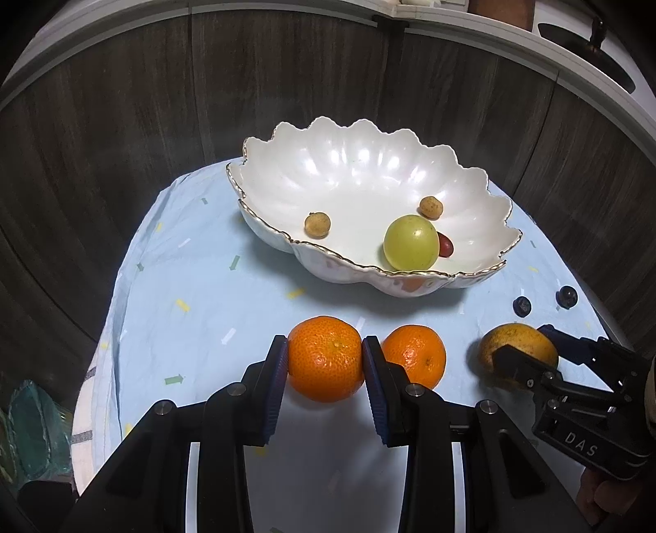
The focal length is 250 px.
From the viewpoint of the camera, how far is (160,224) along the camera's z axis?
229 millimetres

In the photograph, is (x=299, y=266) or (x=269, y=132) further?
(x=269, y=132)

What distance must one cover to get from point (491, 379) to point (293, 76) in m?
0.520

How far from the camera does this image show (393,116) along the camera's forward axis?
508mm

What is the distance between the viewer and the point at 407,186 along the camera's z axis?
1.005 ft

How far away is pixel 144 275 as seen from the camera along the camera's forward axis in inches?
7.30

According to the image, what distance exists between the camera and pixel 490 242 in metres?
0.201

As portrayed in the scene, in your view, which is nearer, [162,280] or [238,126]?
[162,280]

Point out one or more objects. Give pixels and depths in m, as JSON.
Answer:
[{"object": "green round fruit", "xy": [411, 242], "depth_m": 0.184}, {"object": "orange mandarin", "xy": [324, 348], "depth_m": 0.109}, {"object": "white scalloped bowl", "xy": [369, 135], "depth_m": 0.306}, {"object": "pale blue cloth", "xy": [197, 295], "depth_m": 0.184}]

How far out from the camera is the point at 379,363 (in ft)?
0.307

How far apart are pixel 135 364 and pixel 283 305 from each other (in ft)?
0.416

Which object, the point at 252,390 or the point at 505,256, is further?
the point at 505,256

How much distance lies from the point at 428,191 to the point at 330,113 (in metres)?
0.316

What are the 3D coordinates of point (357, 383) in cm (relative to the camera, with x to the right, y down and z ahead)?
(1.5, 4.9, 11.1)

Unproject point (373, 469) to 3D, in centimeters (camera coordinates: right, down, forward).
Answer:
(2.9, 11.4, 11.8)

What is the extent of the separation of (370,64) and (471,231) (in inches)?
18.51

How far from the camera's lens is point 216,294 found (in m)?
0.188

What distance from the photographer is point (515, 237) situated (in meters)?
0.169
